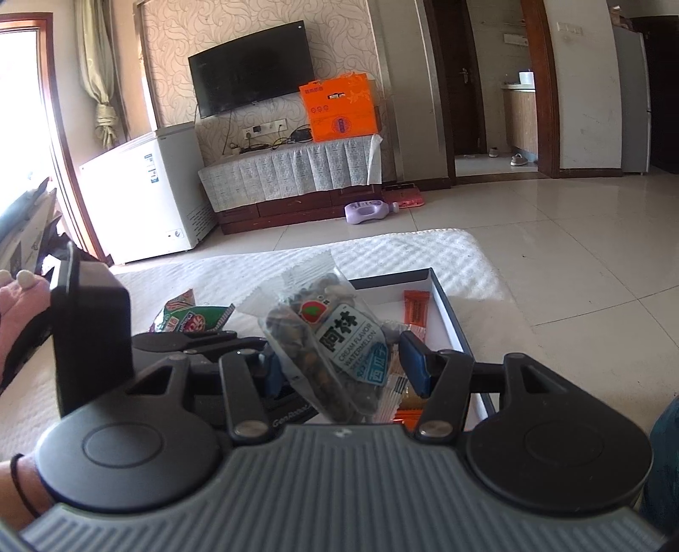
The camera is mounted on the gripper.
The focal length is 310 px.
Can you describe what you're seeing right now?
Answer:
I'm holding a clear packet of dark contents in my gripper above an open box on a cloth-covered surface, with a TV, a white chest-style appliance and a low cabinet across the room.
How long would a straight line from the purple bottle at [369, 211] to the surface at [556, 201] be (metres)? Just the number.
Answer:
1.25
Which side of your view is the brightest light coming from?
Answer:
The brightest light comes from the left, where a window or doorway is washed out.
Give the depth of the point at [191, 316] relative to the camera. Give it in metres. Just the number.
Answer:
0.35
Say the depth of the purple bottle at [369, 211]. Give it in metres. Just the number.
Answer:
1.82
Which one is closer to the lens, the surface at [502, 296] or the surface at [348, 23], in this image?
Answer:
surface at [502, 296]
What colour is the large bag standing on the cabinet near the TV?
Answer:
The bag on the cabinet is orange.
